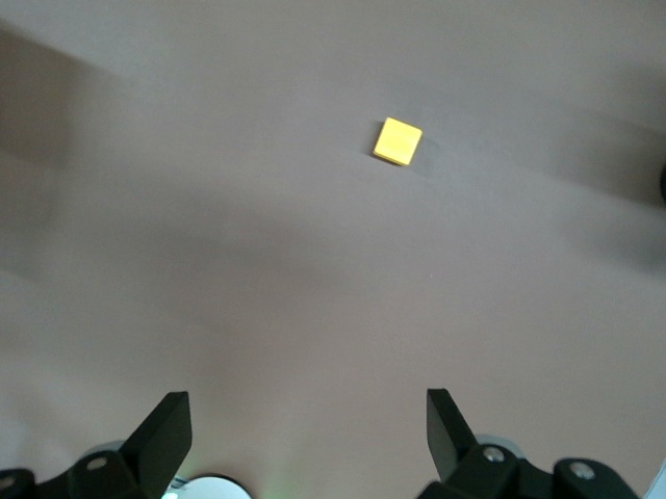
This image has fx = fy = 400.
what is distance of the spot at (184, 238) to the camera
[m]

0.615 meters

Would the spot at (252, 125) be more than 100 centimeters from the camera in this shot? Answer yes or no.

no

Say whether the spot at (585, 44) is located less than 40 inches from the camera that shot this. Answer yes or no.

yes

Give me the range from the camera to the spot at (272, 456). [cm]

67.8 centimeters

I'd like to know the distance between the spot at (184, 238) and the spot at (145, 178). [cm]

10.7 centimeters

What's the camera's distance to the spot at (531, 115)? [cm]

56.1 centimeters

